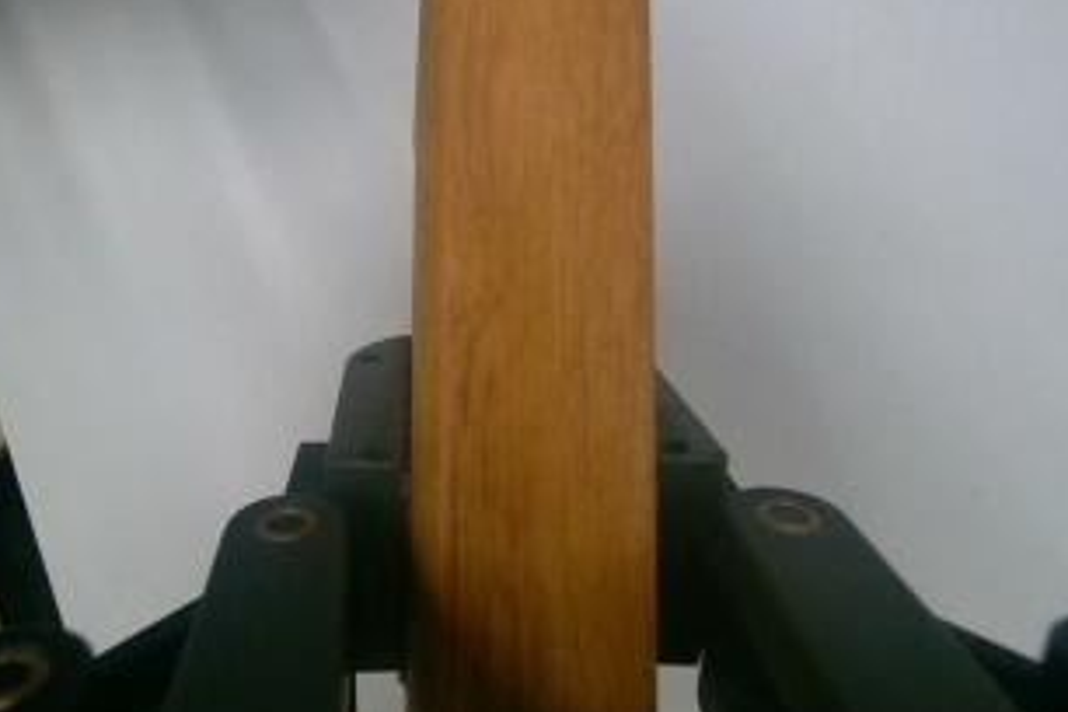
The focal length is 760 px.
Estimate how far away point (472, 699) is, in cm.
6.9
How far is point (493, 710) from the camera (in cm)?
6.9
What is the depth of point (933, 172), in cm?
21.6
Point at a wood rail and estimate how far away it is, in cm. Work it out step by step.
Pixel: (532, 427)
Opposite edges: (417, 342), (650, 342)
Size in the image = 650 − 417 = 233 px
Real size ≈ 2.2 cm
Depth = focal length × real size ÷ size in the image = 760 × 2.2 ÷ 233 = 7.2 cm
